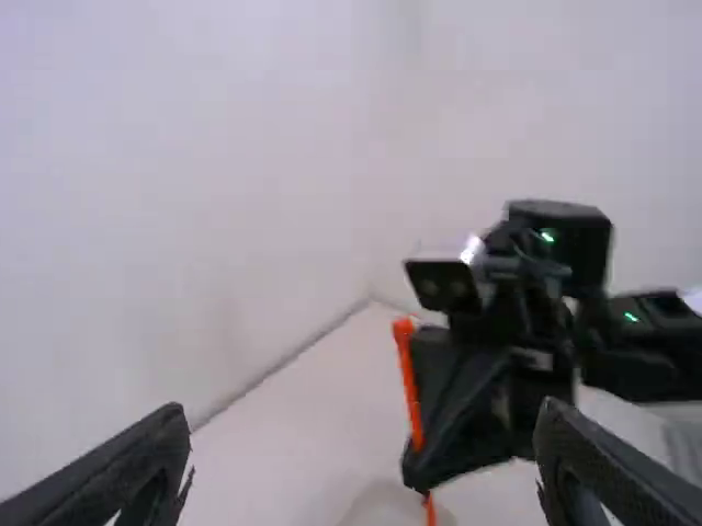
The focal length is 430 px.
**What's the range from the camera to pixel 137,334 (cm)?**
49.8 cm

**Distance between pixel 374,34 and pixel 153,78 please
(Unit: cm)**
46.7 cm

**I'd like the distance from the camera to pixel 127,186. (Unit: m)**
0.435 m

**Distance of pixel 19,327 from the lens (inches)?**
14.8 in

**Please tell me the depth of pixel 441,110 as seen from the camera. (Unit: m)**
0.917 m

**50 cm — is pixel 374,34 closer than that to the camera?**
No

